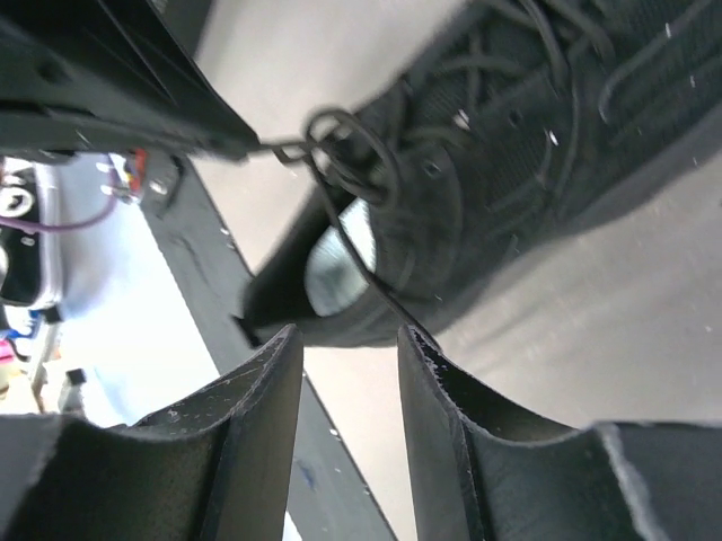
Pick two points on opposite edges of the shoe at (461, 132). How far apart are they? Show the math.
Physical size ≈ 8.7 cm
Opposite edges: (416, 60), (533, 245)
Size in the image = √((533 − 416)² + (245 − 60)²) = 219 px
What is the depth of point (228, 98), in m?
0.38
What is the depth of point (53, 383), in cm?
80.0
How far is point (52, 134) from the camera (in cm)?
15.9
